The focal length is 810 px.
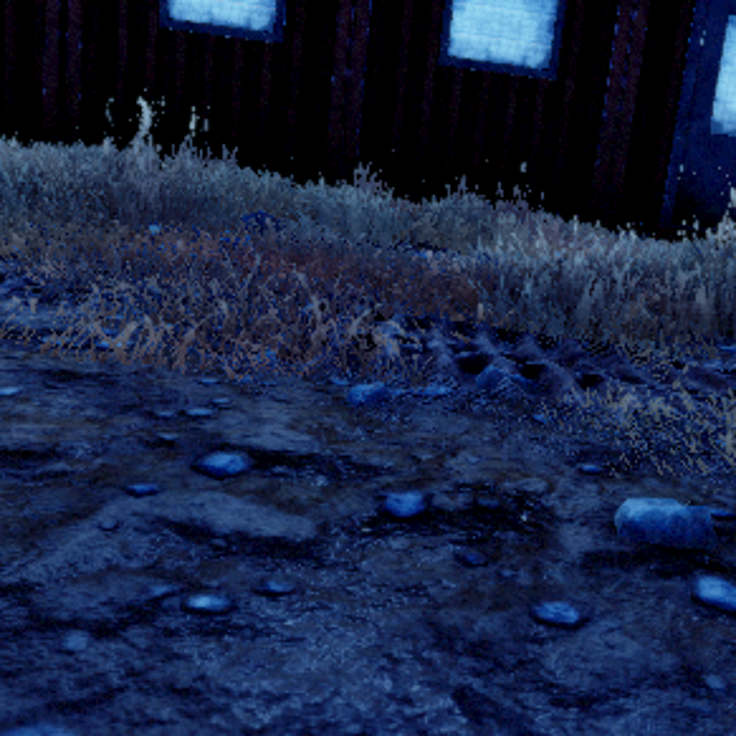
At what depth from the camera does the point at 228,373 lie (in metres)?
1.88

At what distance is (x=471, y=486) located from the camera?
4.50ft

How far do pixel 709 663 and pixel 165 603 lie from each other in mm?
633

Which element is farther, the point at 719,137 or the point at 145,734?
the point at 719,137

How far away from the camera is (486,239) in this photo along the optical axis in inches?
187

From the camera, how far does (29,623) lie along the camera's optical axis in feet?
3.13

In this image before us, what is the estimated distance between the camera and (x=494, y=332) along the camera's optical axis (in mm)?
2455

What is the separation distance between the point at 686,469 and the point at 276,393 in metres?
0.87

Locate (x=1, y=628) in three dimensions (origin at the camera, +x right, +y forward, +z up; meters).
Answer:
(-0.37, 0.94, -0.27)

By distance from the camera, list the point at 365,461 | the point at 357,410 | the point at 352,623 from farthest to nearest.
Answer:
the point at 357,410 > the point at 365,461 > the point at 352,623

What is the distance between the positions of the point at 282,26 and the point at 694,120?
150 inches

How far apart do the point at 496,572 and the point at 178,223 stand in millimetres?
3366

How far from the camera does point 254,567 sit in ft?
3.55

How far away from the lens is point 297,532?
1.18 metres

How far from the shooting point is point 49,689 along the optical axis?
0.85 metres

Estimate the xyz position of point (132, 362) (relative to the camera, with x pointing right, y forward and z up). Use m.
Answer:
(-0.51, 1.93, 0.02)

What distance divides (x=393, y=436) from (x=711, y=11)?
22.4ft

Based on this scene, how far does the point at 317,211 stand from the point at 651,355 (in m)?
3.05

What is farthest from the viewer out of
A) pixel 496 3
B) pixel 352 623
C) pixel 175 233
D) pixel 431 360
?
pixel 496 3

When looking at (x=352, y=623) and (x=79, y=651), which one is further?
(x=352, y=623)

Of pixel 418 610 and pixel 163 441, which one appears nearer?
pixel 418 610

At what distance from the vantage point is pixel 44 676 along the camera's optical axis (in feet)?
2.85

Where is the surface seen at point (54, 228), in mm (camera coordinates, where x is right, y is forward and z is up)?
(-1238, 3542, 582)
